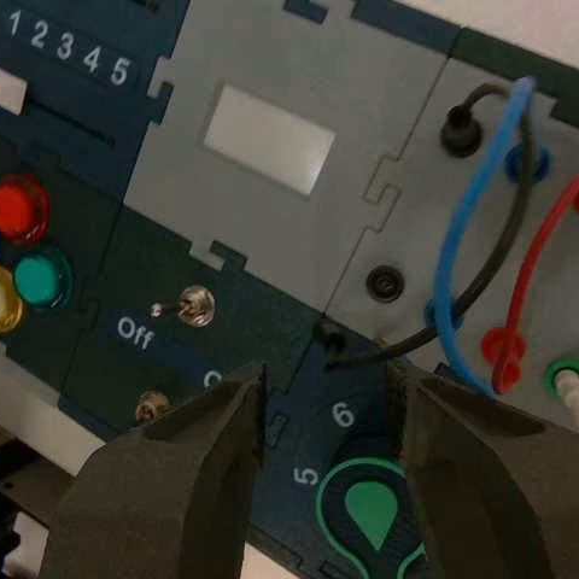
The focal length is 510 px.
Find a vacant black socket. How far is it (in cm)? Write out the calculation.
Position in the image: (385, 284)
Endpoints: (371, 269), (399, 297)
Size in pixels = sqrt((399 - 371)^2 + (297 - 269)^2) = 40 px
Actual size: about 1.4 cm
Distance = focal length * actual size / size in pixels = 510 * 1.4 / 40 = 17.9 cm
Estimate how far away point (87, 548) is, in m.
0.069
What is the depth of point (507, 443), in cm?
8.5
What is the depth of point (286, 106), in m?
0.192
